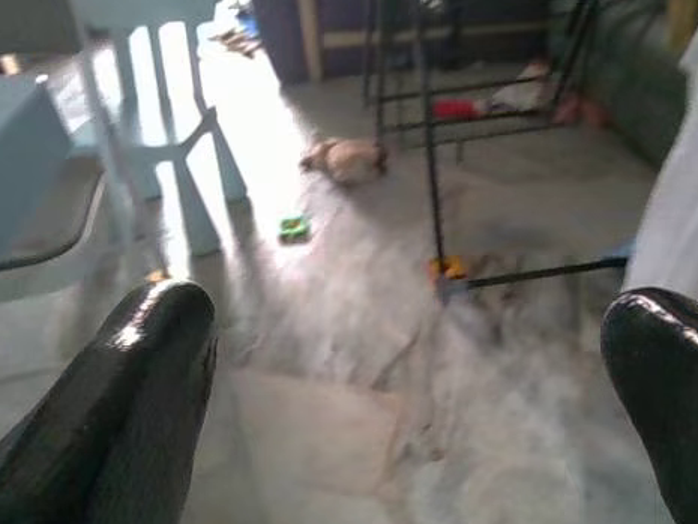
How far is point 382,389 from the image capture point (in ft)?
3.486

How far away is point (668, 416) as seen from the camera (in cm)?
8.2

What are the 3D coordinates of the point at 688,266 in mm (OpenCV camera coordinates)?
(395, 5, 691)

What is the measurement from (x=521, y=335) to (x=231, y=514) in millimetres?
599

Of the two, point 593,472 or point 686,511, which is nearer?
point 686,511

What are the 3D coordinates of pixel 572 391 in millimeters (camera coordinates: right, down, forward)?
(382, 221, 1022)

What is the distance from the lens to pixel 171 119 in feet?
4.543

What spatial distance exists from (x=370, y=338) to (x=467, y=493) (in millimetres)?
365

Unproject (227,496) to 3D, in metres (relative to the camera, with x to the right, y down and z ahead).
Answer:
(-0.184, 0.355, 0.925)

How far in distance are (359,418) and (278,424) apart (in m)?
0.136

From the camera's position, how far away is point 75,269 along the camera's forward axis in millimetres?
792

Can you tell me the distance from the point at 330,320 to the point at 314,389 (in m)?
0.180

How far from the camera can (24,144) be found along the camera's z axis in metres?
0.342

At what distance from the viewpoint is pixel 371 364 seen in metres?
1.115

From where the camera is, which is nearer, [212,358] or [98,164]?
[212,358]

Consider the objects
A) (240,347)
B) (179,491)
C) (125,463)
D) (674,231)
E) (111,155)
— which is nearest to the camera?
(125,463)

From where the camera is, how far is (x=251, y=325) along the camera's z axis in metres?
1.229

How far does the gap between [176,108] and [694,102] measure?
1.096m

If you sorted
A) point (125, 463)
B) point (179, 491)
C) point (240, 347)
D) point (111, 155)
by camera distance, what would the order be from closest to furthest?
point (125, 463) < point (179, 491) < point (111, 155) < point (240, 347)

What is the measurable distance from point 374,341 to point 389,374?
0.090 meters

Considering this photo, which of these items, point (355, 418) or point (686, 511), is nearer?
point (686, 511)

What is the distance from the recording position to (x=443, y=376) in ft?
3.527

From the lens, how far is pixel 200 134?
1.363 metres
